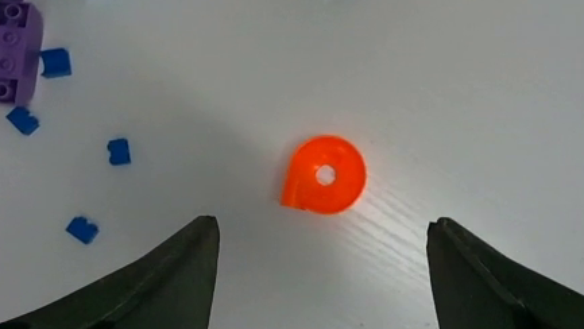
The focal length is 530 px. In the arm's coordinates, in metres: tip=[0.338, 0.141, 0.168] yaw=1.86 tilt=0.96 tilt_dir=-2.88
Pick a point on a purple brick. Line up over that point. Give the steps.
Purple brick: pixel (8, 28)
Where the gripper would land: (313, 216)
Offset right in the picture ≈ -0.182 m
Offset up in the picture ≈ 0.111 m
Picture right, in the arm's axes = (cos(yaw), sin(yaw)) = (cos(1.86), sin(1.86)) = (-0.285, 0.958)
Picture up, in the arm's axes = (-sin(yaw), cos(yaw)) = (-0.958, -0.285)
Move = offset right × picture right + offset up × picture up = -0.182 × (-0.285, 0.958) + 0.111 × (-0.958, -0.285) = (-0.054, -0.206) m
Goal = tip + move = (0.338, 0.141) + (-0.054, -0.206) = (0.284, -0.065) m
Length of the move = √((-0.054)² + (-0.206)²) = 0.213 m
Lined up already (within 0.02 m)? 0.213 ≥ 0.02, so no
